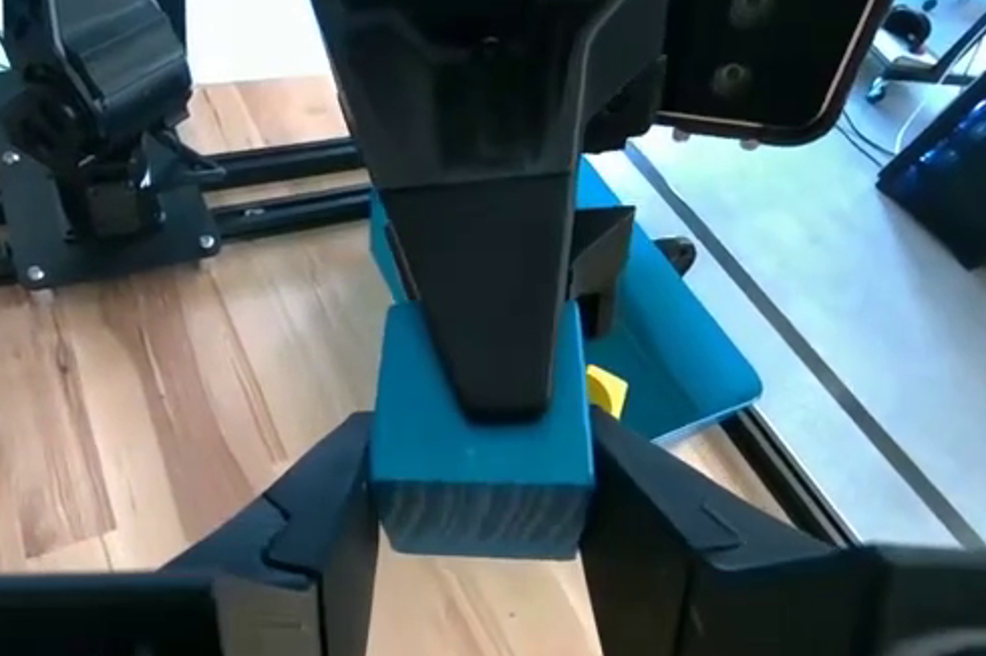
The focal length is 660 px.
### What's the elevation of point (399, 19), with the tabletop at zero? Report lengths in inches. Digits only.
12.6

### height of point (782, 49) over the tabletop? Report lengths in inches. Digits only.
12.4

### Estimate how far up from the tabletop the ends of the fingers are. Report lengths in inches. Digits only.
11.0

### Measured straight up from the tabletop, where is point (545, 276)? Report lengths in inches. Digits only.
12.3

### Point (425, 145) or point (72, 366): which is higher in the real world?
point (425, 145)

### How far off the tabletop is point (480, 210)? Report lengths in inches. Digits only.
12.3

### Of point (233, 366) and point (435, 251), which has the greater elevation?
point (435, 251)

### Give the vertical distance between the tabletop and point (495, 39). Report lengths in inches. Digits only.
12.7

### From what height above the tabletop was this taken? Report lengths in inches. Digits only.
14.7

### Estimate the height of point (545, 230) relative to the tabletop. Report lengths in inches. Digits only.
12.4

